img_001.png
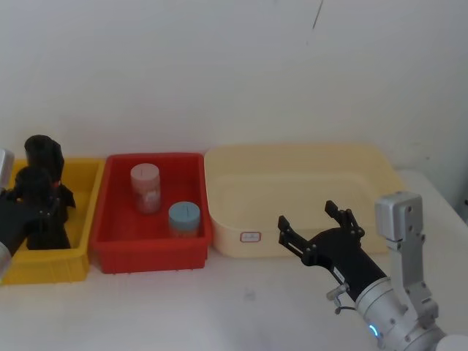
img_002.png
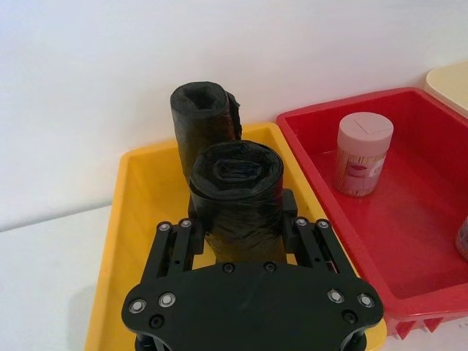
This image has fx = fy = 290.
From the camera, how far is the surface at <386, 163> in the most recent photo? roughly 37.2 cm
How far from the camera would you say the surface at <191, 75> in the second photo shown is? roughly 29.4 cm
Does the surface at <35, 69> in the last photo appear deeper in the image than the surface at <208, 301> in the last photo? yes
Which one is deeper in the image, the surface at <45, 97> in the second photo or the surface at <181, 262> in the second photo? the surface at <45, 97> in the second photo
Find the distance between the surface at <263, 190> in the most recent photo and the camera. roughly 14.5 cm
